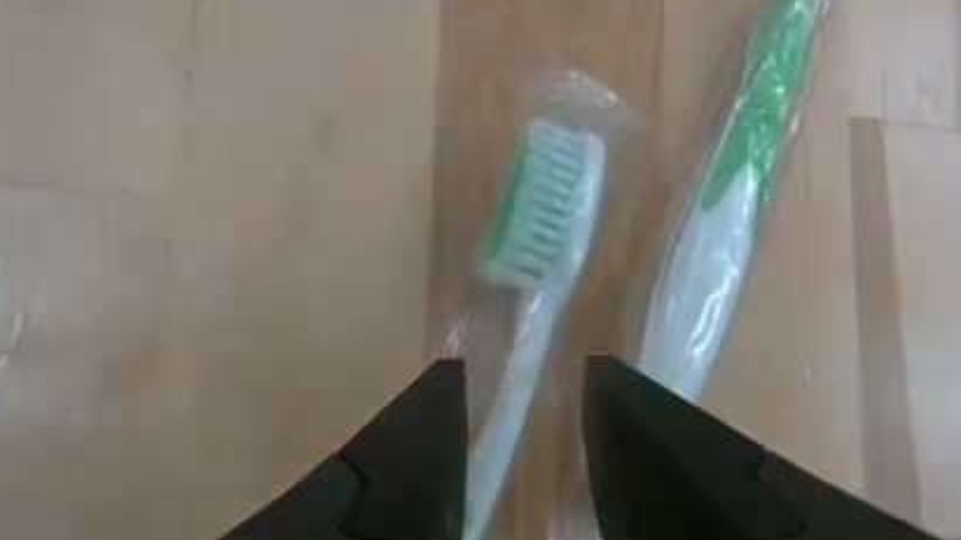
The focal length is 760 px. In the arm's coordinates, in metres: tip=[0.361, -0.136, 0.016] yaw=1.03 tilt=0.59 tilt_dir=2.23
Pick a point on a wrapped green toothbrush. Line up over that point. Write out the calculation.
Wrapped green toothbrush: at (529, 328)
Going straight down, the gripper lands at: (488, 390)
Gap right in the picture ≈ 0.007 m
Gap up in the picture ≈ 0.011 m
Picture right, in the arm's axes = (cos(yaw), sin(yaw)) = (cos(1.03), sin(1.03)) = (0.515, 0.857)
Picture up, in the arm's axes = (-sin(yaw), cos(yaw)) = (-0.857, 0.515)
Move = gap right × picture right + gap up × picture up = 0.007 × (0.515, 0.857) + 0.011 × (-0.857, 0.515) = (-0.006, 0.012) m
Goal = tip + move = (0.361, -0.136) + (-0.006, 0.012) = (0.355, -0.124) m
Distance to move = √((-0.006)² + 0.012²) = 0.013 m
Lined up already (within 0.02 m)? 0.013 < 0.02, so yes
